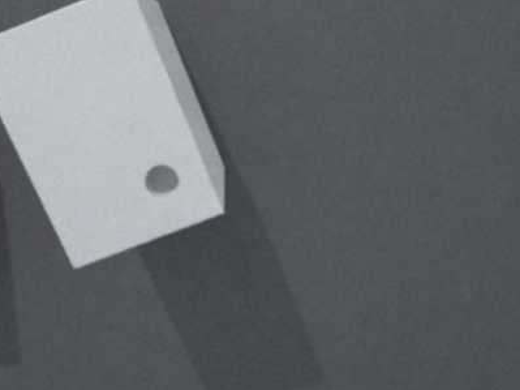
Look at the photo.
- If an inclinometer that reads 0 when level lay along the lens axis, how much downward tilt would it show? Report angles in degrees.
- roughly 74 degrees
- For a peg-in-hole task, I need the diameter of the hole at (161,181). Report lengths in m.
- roughly 0.009 m
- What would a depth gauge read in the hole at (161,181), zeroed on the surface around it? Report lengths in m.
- roughly 0.006 m
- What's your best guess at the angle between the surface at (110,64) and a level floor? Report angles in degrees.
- roughly 0 degrees
